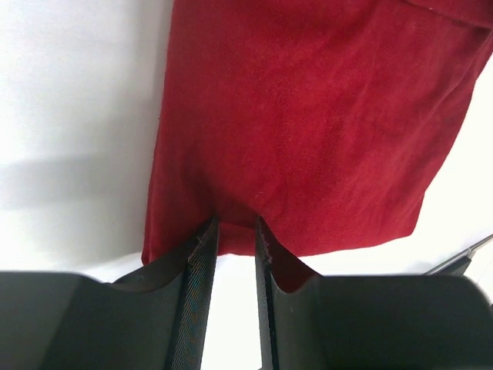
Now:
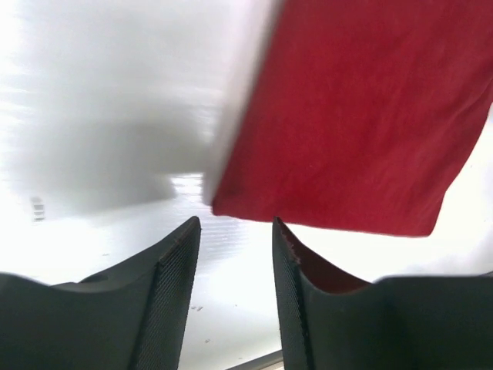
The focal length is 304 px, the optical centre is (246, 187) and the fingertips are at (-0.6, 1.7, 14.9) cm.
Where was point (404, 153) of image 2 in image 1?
[376, 160]
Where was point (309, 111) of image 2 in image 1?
[249, 129]
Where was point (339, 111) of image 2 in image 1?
[289, 124]
